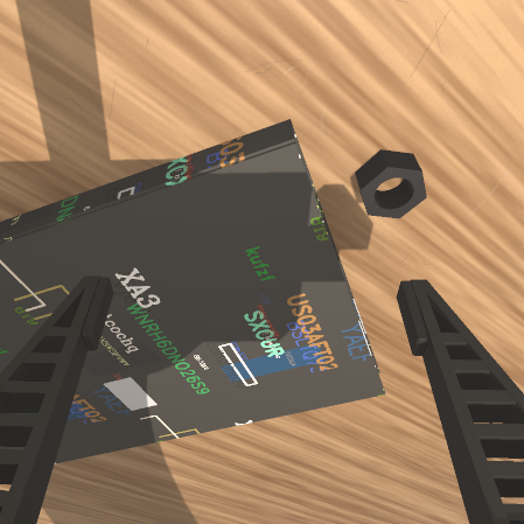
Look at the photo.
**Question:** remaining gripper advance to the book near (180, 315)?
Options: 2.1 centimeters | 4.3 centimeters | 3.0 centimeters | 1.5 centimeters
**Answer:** 4.3 centimeters

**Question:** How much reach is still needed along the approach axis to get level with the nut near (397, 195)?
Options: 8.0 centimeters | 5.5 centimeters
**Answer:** 5.5 centimeters

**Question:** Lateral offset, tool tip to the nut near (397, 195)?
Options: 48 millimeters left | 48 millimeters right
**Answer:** 48 millimeters right

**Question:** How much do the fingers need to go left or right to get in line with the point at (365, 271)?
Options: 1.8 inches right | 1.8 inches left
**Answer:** 1.8 inches right

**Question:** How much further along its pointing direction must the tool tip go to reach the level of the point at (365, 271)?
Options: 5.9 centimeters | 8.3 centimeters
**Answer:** 5.9 centimeters

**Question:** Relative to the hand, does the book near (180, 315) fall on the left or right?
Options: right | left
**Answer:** left

